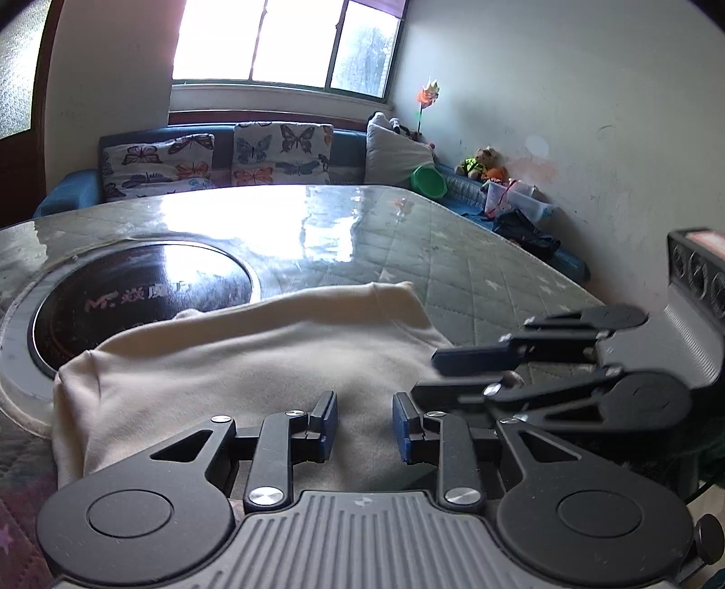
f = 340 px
* **how much farther point (409, 29) is than point (592, 500):** 2.26 metres.
* **farther one between point (603, 93) and point (331, 56):** Point (331, 56).
* **distance camera to point (380, 80):** 2.69 metres.
* **d(point (380, 80), point (409, 29)):** 0.64 metres.
